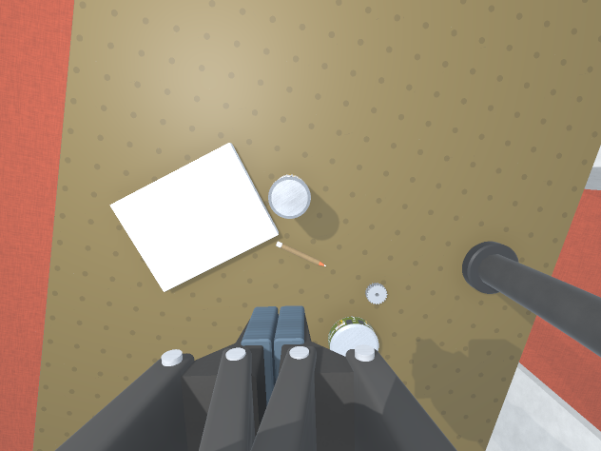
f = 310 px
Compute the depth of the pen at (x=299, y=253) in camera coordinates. 52.4 centimeters
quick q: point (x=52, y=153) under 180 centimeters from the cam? Yep
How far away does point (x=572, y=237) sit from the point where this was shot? 148.8 centimeters
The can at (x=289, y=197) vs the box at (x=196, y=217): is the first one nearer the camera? Yep
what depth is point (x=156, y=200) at 48.6 centimeters
